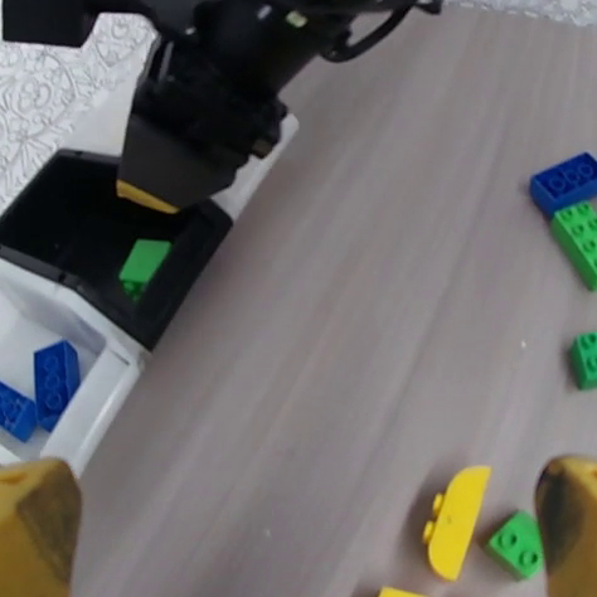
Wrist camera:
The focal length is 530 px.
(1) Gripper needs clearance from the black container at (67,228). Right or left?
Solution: right
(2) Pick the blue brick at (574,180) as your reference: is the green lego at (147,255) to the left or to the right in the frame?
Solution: left
